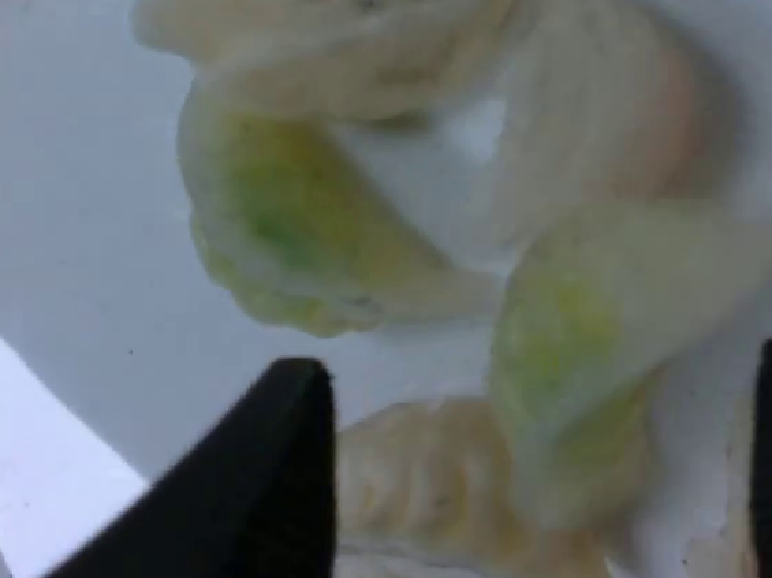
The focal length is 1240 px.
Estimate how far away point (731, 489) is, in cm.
18.9
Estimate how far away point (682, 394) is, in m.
0.191
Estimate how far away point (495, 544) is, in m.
0.195
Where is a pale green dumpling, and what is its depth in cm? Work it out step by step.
Position in the image: (638, 272)
Opposite edges: (514, 488), (684, 202)
Size in pixels = √((684 − 514)² + (488 − 202)²) = 333 px
Real size ≈ 5.2 cm
Depth = focal length × real size ÷ size in pixels = 1240 × 5.2 ÷ 333 = 19.4 cm
